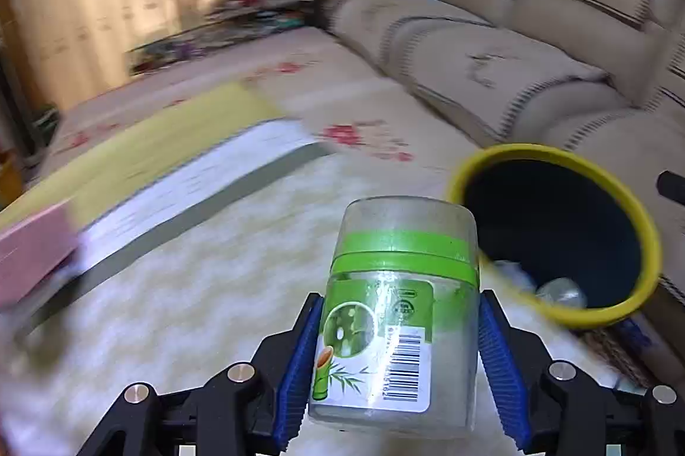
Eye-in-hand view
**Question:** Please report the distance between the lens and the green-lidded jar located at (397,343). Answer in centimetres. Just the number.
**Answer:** 8.4

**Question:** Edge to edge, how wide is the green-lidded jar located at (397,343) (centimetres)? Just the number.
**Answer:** 4.2

